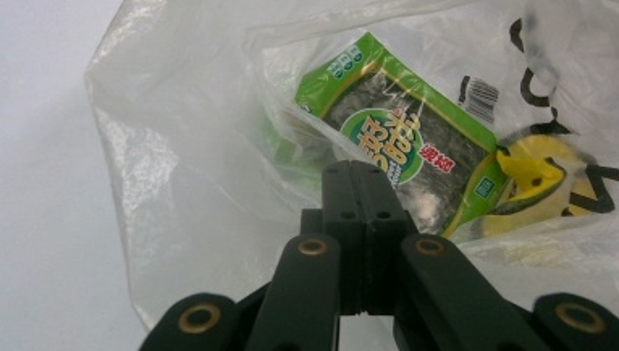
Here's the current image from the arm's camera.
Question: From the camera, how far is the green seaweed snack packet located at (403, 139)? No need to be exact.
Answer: Maybe 0.19m.

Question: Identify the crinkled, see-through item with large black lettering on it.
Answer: It is a translucent plastic bag.

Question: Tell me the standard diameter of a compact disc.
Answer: A standard compact disc is 12 centimeters in diameter.

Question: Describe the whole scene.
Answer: A translucent plastic bag with black lettering lies on a plain, pale surface. In it are a green and black packet with colorful lettering and a yellow item partly hidden by the plastic. A black gripper with brass-colored joints reaches in from the bottom of the view.

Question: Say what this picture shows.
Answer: A black robotic gripper is positioned over a translucent plastic bag with a green snack packet and a yellow item in it.

